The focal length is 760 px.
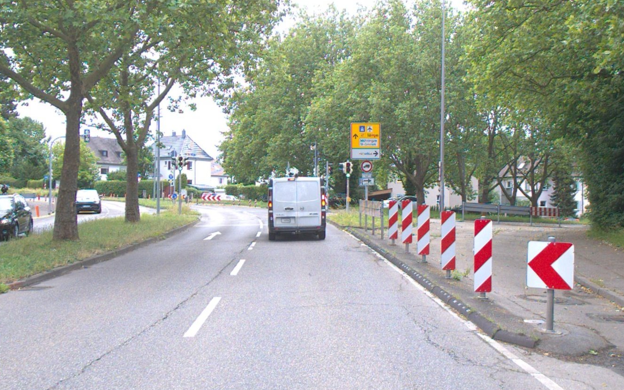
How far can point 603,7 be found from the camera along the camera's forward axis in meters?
12.7

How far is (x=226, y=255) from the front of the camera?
1902 cm

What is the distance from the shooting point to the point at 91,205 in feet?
174

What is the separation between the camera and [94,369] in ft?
21.8

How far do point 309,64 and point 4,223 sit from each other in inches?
1958

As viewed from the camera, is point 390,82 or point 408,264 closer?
point 408,264

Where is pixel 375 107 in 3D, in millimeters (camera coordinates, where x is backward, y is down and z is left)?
(-52516, -5783, -4447)

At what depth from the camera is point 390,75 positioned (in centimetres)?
5390

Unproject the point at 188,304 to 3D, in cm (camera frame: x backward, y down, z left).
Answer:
(-1057, 146, 173)

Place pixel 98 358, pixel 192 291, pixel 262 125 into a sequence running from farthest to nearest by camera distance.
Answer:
pixel 262 125, pixel 192 291, pixel 98 358

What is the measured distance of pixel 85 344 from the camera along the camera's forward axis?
310 inches

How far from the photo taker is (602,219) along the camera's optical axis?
2509 cm

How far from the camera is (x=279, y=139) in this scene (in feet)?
236

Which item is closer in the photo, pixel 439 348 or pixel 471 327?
pixel 439 348

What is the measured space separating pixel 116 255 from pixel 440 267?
8.42 m

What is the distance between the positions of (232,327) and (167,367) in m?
1.95

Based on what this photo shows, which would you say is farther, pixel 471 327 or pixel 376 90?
pixel 376 90

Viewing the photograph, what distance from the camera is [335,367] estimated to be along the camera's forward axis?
6744 millimetres

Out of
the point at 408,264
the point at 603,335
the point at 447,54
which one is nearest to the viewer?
the point at 603,335

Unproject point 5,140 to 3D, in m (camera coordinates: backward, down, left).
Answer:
(-52.33, -3.58, 21.14)

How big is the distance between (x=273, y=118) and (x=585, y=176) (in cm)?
4890

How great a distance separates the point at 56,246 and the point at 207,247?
14.4 ft

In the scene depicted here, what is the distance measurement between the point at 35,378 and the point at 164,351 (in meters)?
1.47
